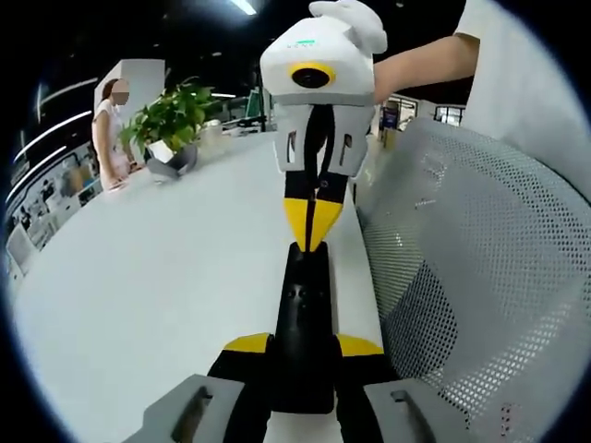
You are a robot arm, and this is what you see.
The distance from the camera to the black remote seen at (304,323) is 4.3 in.
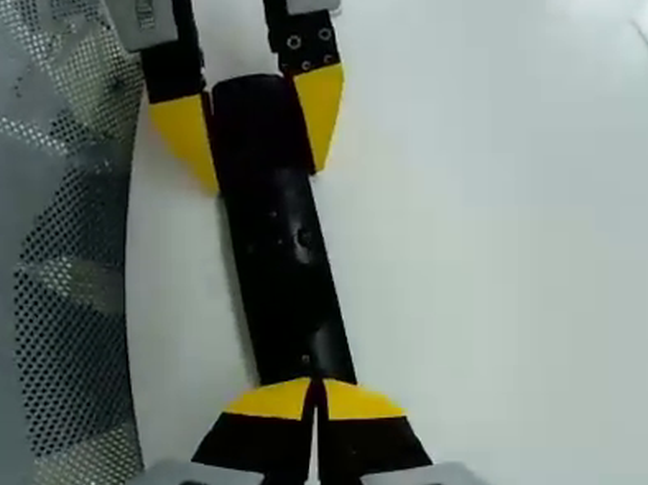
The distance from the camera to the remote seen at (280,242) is 5.4 in.
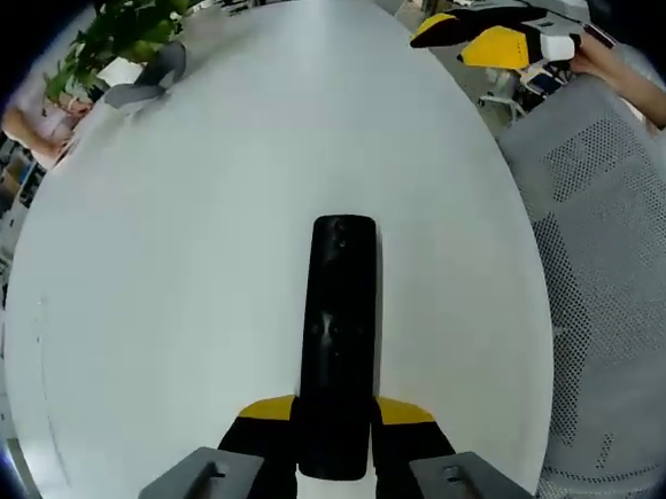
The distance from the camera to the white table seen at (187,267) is 5.9 in.
